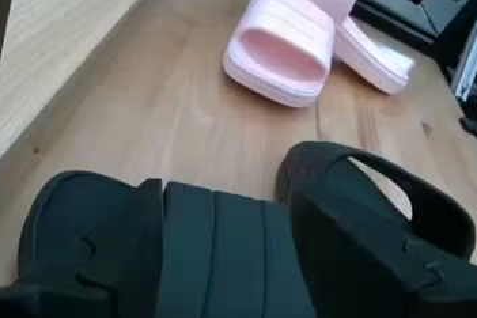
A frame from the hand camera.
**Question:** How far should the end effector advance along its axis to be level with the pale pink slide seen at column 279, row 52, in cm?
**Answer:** Roughly 30.4 cm

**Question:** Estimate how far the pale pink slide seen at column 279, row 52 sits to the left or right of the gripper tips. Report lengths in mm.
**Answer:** Right: 73 mm

